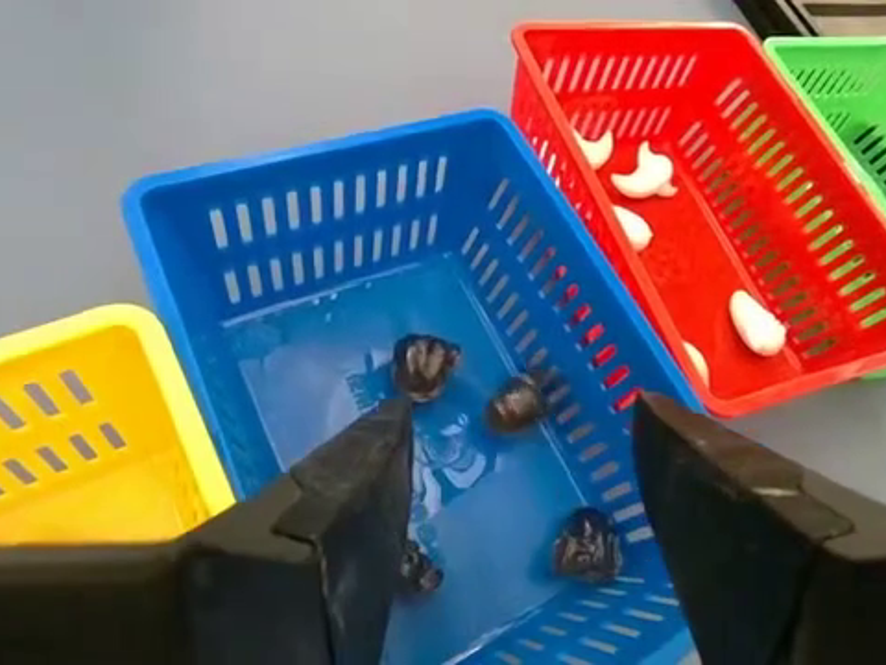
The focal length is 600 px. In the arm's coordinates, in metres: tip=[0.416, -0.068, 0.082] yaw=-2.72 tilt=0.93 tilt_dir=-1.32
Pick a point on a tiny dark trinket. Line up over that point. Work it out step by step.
Tiny dark trinket: at (587, 556)
Spot straight below the gripper: (438, 535)
Error right in the picture ≈ 0.041 m
Error up in the picture ≈ -0.006 m
Picture right, in the arm's axes = (cos(yaw), sin(yaw)) = (cos(-2.72), sin(-2.72)) = (-0.912, -0.409)
Picture up, in the arm's axes = (-sin(yaw), cos(yaw)) = (0.409, -0.912)
Move = error right × picture right + error up × picture up = 0.041 × (-0.912, -0.409) + (-0.006) × (0.409, -0.912) = (-0.040, -0.011) m
Target = tip + move = (0.416, -0.068) + (-0.040, -0.011) = (0.376, -0.079) m
Distance to move = √((-0.040)² + (-0.011)²) = 0.041 m
Lined up before moving (within 0.02 m)? 0.041 ≥ 0.02, so no
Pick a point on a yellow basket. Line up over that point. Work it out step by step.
Yellow basket: at (47, 446)
Spot straight below the gripper: (438, 535)
Error right in the picture ≈ -0.100 m
Error up in the picture ≈ 0.009 m
Picture right, in the arm's axes = (cos(yaw), sin(yaw)) = (cos(-2.72), sin(-2.72)) = (-0.912, -0.409)
Picture up, in the arm's axes = (-sin(yaw), cos(yaw)) = (0.409, -0.912)
Move = error right × picture right + error up × picture up = -0.100 × (-0.912, -0.409) + 0.009 × (0.409, -0.912) = (0.095, 0.033) m
Target = tip + move = (0.416, -0.068) + (0.095, 0.033) = (0.511, -0.035) m
Distance to move = √(0.095² + 0.033²) = 0.101 m
Lined up before moving (within 0.02 m)? 0.101 ≥ 0.02, so no
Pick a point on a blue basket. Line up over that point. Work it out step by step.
Blue basket: at (325, 248)
Spot straight below the gripper: (438, 535)
Error right in the picture ≈ -0.044 m
Error up in the picture ≈ 0.081 m
Picture right, in the arm's axes = (cos(yaw), sin(yaw)) = (cos(-2.72), sin(-2.72)) = (-0.912, -0.409)
Picture up, in the arm's axes = (-sin(yaw), cos(yaw)) = (0.409, -0.912)
Move = error right × picture right + error up × picture up = -0.044 × (-0.912, -0.409) + 0.081 × (0.409, -0.912) = (0.073, -0.056) m
Target = tip + move = (0.416, -0.068) + (0.073, -0.056) = (0.489, -0.124) m
Distance to move = √(0.073² + (-0.056)²) = 0.092 m
Lined up before moving (within 0.02 m)? 0.092 ≥ 0.02, so no
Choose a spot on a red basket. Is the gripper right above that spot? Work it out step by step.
Red basket: at (772, 229)
Spot straight below the gripper: (438, 535)
Error right in the picture ≈ 0.132 m
Error up in the picture ≈ 0.123 m
Picture right, in the arm's axes = (cos(yaw), sin(yaw)) = (cos(-2.72), sin(-2.72)) = (-0.912, -0.409)
Picture up, in the arm's axes = (-sin(yaw), cos(yaw)) = (0.409, -0.912)
Move = error right × picture right + error up × picture up = 0.132 × (-0.912, -0.409) + 0.123 × (0.409, -0.912) = (-0.070, -0.166) m
Target = tip + move = (0.416, -0.068) + (-0.070, -0.166) = (0.346, -0.234) m
Distance to move = √((-0.070)² + (-0.166)²) = 0.180 m
Lined up (within 0.02 m)? 0.180 ≥ 0.02, so no
